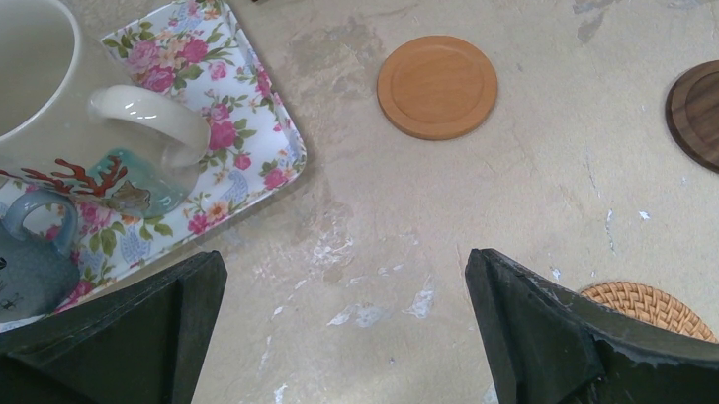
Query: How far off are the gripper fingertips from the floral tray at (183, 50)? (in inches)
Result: Distance from the fingertips to the floral tray at (183, 50): 12.0 inches.
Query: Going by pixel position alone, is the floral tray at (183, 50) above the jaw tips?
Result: Yes.
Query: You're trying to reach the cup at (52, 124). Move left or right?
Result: For alignment with the cup at (52, 124), the direction of travel is left.
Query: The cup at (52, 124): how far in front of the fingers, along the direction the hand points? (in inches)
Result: Only counting the approach direction, the cup at (52, 124) is forward of the fingertip plane by 2.9 inches.
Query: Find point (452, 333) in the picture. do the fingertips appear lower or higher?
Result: The fingertips are higher in the picture.
